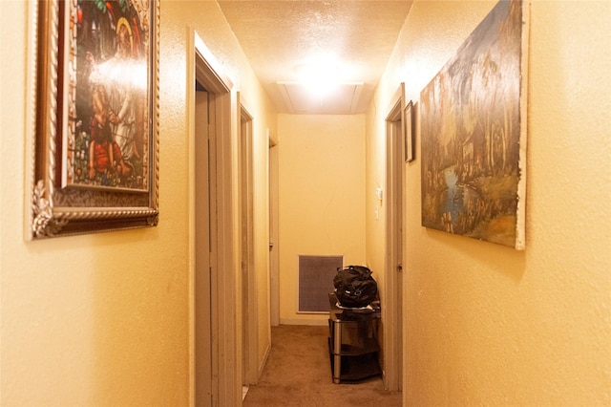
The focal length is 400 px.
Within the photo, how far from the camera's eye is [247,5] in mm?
2076

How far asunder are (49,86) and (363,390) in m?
2.89

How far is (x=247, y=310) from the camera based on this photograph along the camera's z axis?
3004 mm

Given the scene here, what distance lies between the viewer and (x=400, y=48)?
7.91 feet

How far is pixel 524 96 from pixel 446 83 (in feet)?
1.80

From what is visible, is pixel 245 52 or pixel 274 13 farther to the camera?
pixel 245 52

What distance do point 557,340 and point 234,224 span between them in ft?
6.08

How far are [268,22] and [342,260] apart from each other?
277 centimetres

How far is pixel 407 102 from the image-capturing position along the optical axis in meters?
2.25

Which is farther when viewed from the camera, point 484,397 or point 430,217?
point 430,217

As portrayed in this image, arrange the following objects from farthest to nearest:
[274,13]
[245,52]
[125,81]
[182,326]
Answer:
[245,52], [274,13], [182,326], [125,81]

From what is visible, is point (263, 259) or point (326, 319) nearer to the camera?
point (263, 259)

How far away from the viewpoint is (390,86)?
2.78 metres

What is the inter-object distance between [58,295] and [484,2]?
1.29m

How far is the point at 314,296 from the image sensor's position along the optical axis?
4469 mm

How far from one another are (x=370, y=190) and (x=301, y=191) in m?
0.89

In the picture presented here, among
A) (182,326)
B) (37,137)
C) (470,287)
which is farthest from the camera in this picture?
(182,326)

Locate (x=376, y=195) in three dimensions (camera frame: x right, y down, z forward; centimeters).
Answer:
(61, -7, 345)

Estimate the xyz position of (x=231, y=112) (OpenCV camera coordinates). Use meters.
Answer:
(-0.42, -0.52, 2.31)

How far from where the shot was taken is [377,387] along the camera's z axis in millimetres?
3021

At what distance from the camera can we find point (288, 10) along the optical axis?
213 centimetres

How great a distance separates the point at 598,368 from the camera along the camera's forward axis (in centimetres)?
68

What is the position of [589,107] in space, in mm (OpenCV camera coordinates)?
(488, -165, 691)
